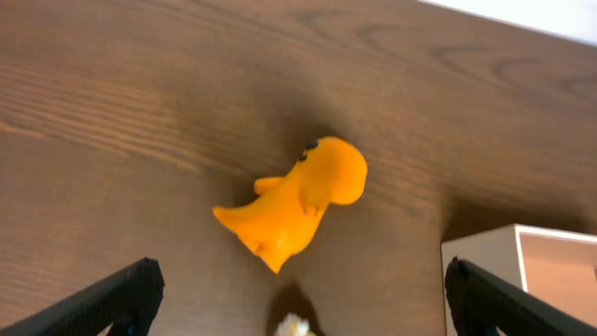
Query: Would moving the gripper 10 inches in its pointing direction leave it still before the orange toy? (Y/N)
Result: N
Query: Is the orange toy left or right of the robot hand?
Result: Left
